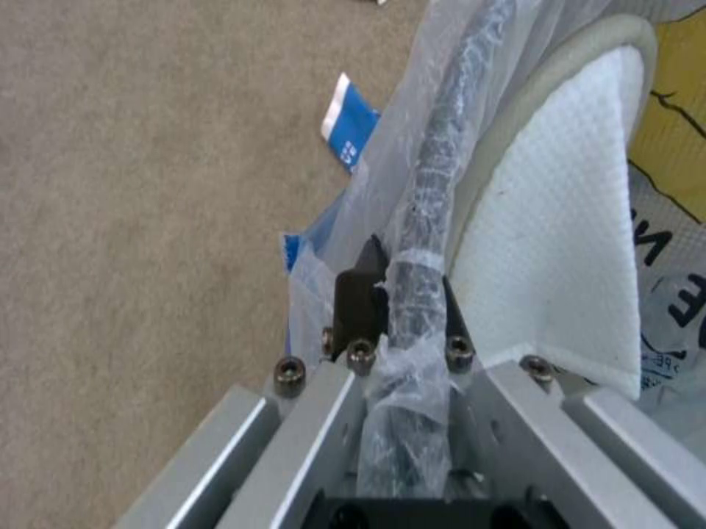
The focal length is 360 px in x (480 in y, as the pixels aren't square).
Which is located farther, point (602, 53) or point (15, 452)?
point (15, 452)

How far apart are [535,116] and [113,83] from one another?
0.491 metres

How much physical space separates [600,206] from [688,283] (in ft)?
0.299

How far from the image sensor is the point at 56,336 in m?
0.338

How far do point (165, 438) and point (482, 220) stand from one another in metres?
0.320

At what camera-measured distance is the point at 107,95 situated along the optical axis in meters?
0.429

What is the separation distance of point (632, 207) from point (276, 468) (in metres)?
0.221

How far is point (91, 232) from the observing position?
0.372 m

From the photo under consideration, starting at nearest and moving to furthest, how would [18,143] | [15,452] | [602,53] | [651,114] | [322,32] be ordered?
[602,53] → [651,114] → [15,452] → [18,143] → [322,32]

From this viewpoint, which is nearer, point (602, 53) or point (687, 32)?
point (602, 53)

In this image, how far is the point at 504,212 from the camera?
149 millimetres

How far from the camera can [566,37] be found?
5.09 inches

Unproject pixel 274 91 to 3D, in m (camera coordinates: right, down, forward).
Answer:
(-0.104, -0.170, 0.460)

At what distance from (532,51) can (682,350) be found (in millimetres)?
165

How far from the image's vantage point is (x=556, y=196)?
14.6 cm

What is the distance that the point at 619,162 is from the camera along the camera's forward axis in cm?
13.7

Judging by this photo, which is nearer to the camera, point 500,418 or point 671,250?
point 500,418

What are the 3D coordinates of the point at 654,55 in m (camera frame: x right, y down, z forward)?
(0.121, -0.064, 0.144)

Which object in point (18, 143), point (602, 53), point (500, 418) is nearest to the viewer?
point (500, 418)

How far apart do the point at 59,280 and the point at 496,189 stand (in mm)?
413

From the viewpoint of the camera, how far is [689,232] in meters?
0.182

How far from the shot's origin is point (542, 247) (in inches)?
6.23

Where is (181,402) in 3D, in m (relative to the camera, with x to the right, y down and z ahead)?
(-0.166, 0.097, 0.339)
